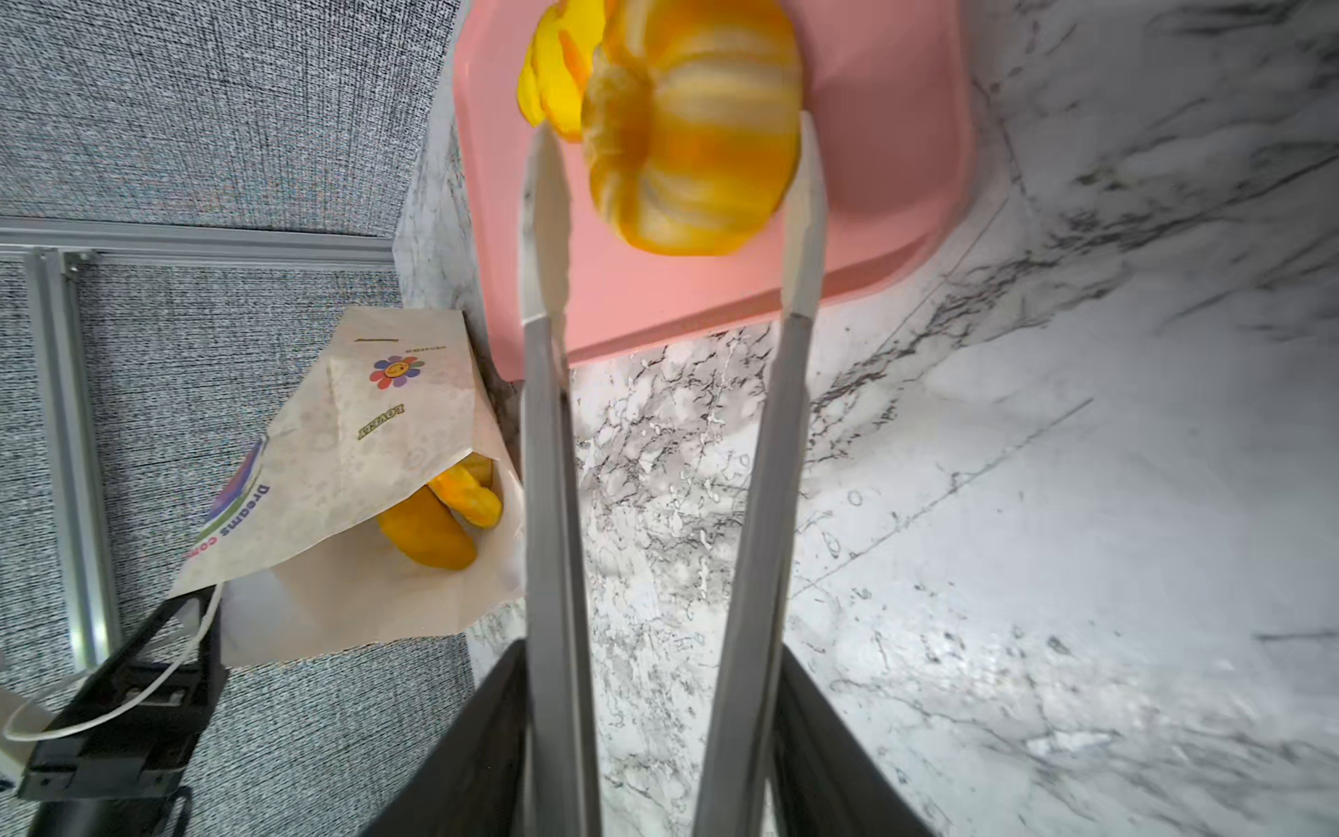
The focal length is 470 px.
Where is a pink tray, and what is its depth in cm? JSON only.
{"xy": [886, 94], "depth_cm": 14.7}
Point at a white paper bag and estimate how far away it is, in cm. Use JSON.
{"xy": [388, 413], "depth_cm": 34.5}
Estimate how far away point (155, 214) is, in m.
0.622
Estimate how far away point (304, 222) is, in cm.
71.8
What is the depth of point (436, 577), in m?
0.409
